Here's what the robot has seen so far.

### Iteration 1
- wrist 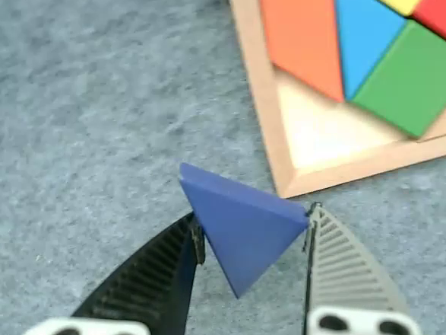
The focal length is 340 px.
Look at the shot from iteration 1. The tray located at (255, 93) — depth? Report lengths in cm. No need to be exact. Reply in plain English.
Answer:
It's 14 cm away.
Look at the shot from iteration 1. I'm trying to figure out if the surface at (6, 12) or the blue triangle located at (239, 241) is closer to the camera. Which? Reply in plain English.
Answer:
The blue triangle located at (239, 241) is nearer.

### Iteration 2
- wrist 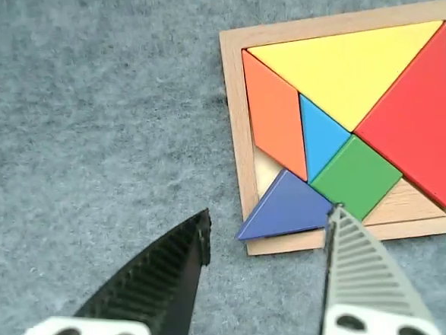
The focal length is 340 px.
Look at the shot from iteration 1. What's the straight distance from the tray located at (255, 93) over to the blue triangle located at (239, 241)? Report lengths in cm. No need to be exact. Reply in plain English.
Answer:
Looks like 6 cm.
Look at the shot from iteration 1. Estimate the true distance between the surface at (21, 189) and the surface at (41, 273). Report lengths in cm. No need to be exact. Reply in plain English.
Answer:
About 5 cm.
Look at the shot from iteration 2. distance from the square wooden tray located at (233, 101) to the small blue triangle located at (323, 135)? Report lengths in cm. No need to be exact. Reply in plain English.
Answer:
5 cm or so.
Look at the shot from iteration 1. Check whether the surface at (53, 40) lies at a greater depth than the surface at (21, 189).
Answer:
Nope
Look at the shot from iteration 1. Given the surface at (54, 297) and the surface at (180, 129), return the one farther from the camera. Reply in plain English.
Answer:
That would be the surface at (54, 297).
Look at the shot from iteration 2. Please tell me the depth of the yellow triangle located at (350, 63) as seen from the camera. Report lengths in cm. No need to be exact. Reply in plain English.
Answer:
It's about 17 cm away.
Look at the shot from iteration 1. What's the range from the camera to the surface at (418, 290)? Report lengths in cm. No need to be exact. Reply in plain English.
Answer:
The surface at (418, 290) sits about 19 cm away.
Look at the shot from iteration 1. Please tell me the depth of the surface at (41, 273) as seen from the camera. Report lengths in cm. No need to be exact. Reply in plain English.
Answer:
Close to 19 cm.
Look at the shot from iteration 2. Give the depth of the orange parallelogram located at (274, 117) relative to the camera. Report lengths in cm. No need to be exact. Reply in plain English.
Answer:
Looks like 18 cm.
